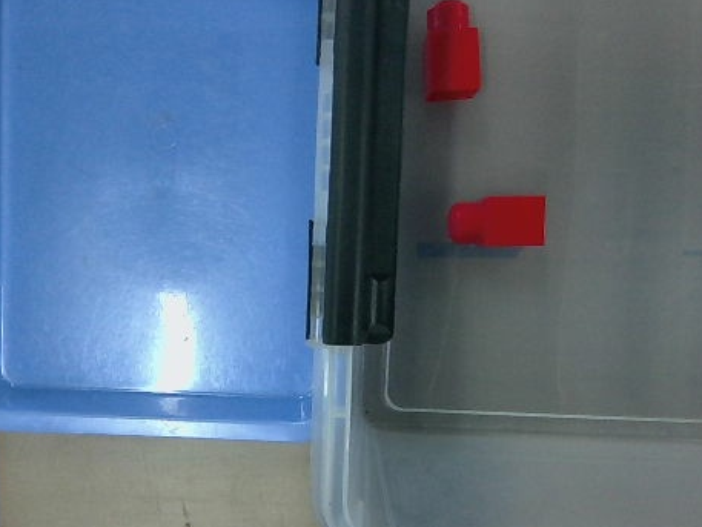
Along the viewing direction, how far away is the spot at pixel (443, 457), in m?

0.435 metres

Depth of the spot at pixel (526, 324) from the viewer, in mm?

480 millimetres

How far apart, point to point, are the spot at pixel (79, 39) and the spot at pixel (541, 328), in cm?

36.0 centimetres

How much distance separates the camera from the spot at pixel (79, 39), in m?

0.467 metres

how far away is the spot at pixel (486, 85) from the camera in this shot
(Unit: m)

0.475 metres

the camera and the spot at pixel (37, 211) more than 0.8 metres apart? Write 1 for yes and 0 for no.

0

